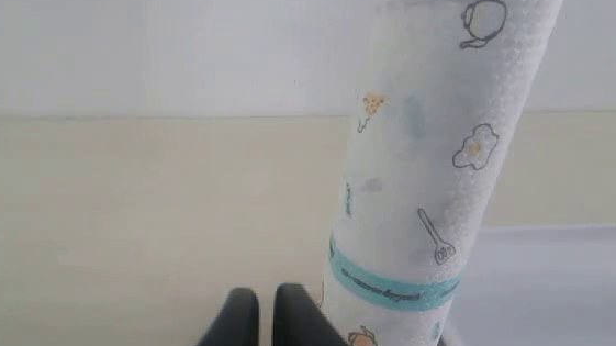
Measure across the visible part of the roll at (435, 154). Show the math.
True size ≈ 7.5 cm
Opposite edges: (355, 125), (497, 177)
Apparent size = √((497 - 355)² + (177 - 125)²) = 151 px
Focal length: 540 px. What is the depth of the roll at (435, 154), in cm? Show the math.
Depth = focal length · true size / apparent size = 540 · 7.5 / 151 = 26.8 cm
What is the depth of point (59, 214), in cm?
48.8
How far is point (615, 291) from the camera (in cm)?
42.1
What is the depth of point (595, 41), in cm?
67.8
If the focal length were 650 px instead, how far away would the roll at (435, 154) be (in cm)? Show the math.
Depth = focal length · true size / apparent size = 650 · 7.5 / 151 = 32.3 cm
